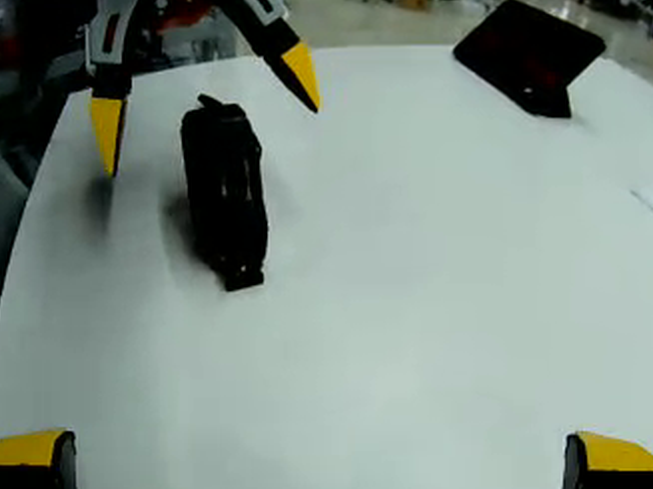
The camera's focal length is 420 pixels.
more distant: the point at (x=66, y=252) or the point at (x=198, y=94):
The point at (x=198, y=94).
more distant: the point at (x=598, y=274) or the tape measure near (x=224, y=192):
The point at (x=598, y=274).
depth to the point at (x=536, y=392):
20.7 centimetres.
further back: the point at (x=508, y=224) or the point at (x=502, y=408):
The point at (x=508, y=224).
